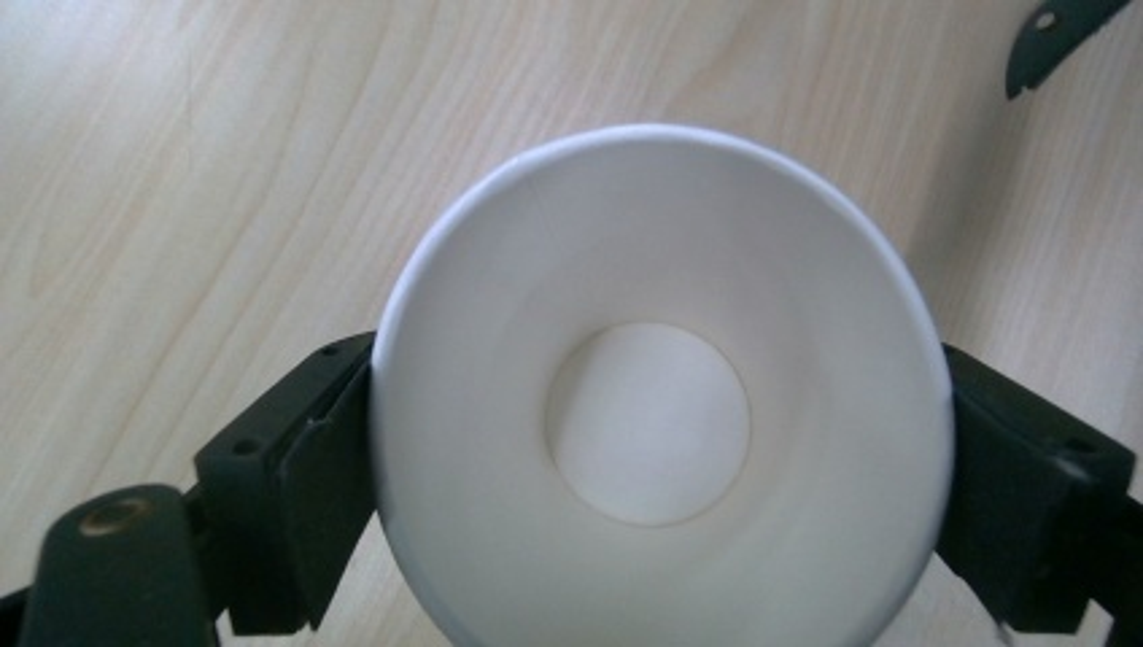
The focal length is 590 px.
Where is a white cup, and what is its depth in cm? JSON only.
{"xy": [664, 411], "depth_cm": 14.9}
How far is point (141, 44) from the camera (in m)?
0.199
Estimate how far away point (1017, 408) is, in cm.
7.0
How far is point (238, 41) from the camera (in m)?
0.197
